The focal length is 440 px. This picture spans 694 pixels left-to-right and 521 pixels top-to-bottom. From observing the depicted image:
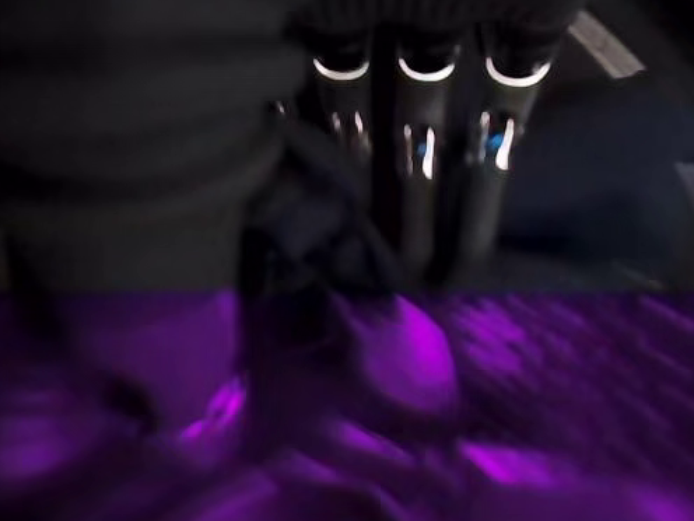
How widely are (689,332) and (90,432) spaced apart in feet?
0.471

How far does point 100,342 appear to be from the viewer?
0.071 metres

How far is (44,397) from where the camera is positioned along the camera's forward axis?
0.087 meters

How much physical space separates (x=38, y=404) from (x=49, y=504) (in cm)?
1.9

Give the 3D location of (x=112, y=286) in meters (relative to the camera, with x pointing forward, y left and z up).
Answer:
(0.067, 0.035, -0.004)

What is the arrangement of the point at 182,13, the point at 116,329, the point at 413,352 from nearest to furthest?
the point at 182,13 < the point at 116,329 < the point at 413,352

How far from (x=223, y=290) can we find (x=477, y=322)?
0.063 metres

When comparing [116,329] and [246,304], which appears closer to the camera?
[116,329]

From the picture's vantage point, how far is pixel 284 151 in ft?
0.266

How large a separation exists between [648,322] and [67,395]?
13.7cm

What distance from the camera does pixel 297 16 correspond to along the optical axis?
6.0cm

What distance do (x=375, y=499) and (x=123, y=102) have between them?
0.074 meters

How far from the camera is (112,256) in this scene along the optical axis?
6.4cm

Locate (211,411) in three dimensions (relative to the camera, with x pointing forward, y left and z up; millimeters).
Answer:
(84, 25, -29)

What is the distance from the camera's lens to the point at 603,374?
10.6 cm

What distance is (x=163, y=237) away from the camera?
0.210ft

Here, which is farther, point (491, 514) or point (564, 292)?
point (564, 292)

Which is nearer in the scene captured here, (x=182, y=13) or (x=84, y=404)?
(x=182, y=13)

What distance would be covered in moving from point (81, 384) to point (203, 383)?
1.11 inches

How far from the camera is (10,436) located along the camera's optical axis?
83 millimetres

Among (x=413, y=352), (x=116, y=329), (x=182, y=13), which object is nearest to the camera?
(x=182, y=13)

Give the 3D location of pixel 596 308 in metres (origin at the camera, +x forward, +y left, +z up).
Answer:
(0.114, -0.066, -0.013)

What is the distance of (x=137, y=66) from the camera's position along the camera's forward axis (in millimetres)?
49
